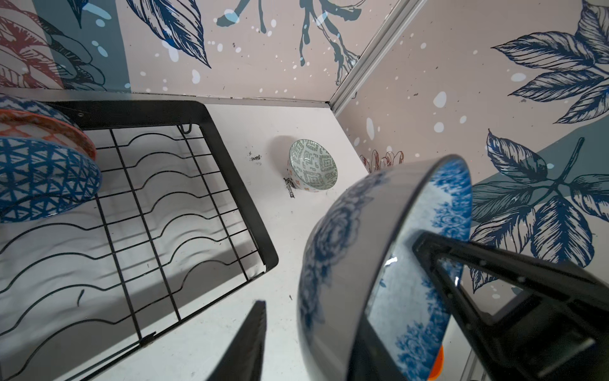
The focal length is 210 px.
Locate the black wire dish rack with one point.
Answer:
[237, 184]

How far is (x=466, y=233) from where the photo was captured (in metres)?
0.134

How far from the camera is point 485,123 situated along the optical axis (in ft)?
1.538

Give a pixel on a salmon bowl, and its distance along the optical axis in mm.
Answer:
(49,129), 206 mm

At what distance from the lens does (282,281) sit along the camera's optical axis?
0.359 meters

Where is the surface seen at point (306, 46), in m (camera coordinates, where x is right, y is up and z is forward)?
(0.009, 0.319, 0.526)

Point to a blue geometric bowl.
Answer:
(43, 178)

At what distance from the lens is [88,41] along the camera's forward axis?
0.326 meters

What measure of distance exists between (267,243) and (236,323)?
110 mm

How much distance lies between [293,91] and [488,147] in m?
0.500

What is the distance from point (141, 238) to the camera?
0.278m

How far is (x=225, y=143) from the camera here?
43.4cm

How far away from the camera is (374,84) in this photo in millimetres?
648

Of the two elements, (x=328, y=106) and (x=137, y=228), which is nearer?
(x=137, y=228)

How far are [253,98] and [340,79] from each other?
0.290m

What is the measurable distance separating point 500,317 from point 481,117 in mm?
496

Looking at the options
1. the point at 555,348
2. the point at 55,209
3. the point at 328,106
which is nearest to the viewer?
the point at 555,348

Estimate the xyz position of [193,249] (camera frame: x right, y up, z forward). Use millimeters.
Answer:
(-159, -87, 311)

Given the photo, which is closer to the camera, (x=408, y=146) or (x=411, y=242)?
(x=411, y=242)

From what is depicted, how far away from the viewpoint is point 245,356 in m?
0.066
